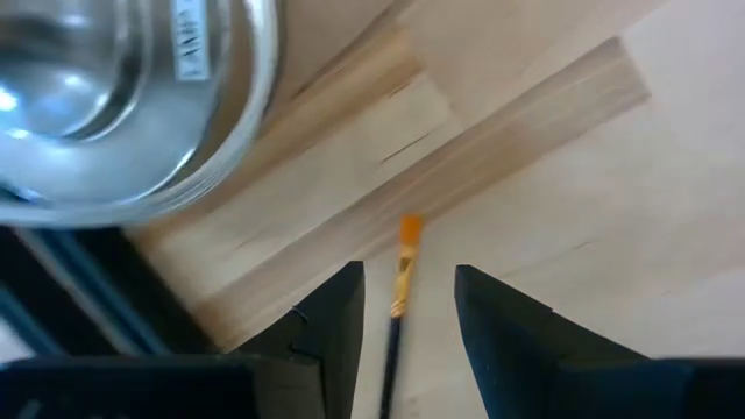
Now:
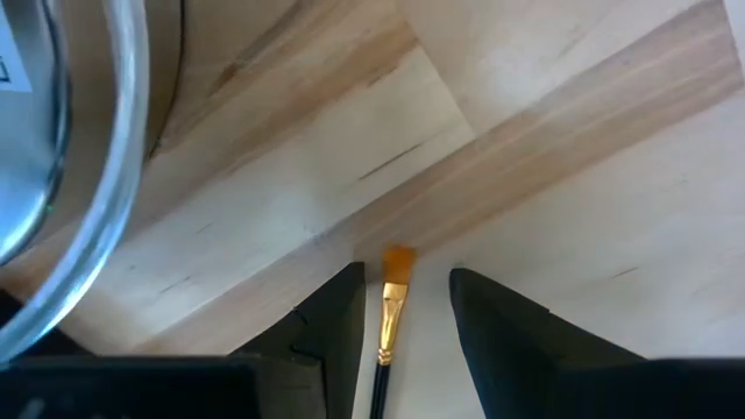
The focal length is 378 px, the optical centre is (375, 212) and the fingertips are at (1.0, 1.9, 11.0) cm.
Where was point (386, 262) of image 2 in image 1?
[401, 227]
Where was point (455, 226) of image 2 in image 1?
[451, 197]
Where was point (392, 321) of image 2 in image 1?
[405, 278]
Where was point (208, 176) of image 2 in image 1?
[281, 159]
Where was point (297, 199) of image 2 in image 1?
[338, 178]
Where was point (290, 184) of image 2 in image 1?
[334, 167]
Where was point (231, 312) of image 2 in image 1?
[284, 266]
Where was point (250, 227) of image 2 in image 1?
[305, 197]
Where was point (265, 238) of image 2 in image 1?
[315, 206]
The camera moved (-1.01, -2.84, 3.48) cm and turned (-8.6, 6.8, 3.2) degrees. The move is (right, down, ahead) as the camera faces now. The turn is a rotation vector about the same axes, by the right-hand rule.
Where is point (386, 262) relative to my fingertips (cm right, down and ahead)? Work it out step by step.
In image 1: (401, 227)
Lens distortion: small
Without the rotation = (401, 227) rotated by (8.6, -6.8, -3.2) degrees = (355, 170)
Parallax in y = 170 - 262 = -92 px
Pixels from centre = 170 - 212 = -42 px
Depth = (focal length * move down - pixels from centre * move ahead) / parallax = (378 * (-2.84) - (-42) * 3.48) / (-92) = (-1073.52 - (-146.16)) / (-92) = -927.36 / (-92) = 10.1 cm
Right of the camera = (x - centre x) * depth / focal length = (386 - 375) * 10.1 / 378 = 0.3 cm
Down from the camera = (y - centre y) * depth / focal length = (262 - 212) * 10.1 / 378 = 1.3 cm
Offset = (right, down, depth) - fingertips = (0.3, 1.3, 10.1) - (1.0, 1.9, 11.0) = (-0.7, -0.6, -0.9) cm
Is that point where the fingertips would close? yes
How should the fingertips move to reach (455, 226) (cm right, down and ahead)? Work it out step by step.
In image 1: (451, 197)
Lens distortion: small
Without the rotation = (451, 197) rotated by (8.6, -6.8, -3.2) degrees = (404, 137)
Parallax in y = 137 - 226 = -89 px
Pixels from centre = 137 - 212 = -75 px
Depth = (focal length * move down - pixels from centre * move ahead) / parallax = (378 * (-2.84) - (-75) * 3.48) / (-89) = (-1073.52 - (-261)) / (-89) = -812.52 / (-89) = 9.1 cm
Right of the camera = (x - centre x) * depth / focal length = (455 - 375) * 9.1 / 378 = 1.9 cm
Down from the camera = (y - centre y) * depth / focal length = (226 - 212) * 9.1 / 378 = 0.3 cm
Offset = (right, down, depth) - fingertips = (1.9, 0.3, 9.1) - (1.0, 1.9, 11.0) = (0.9, -1.6, -1.9) cm
Is that point where the fingertips would close? no
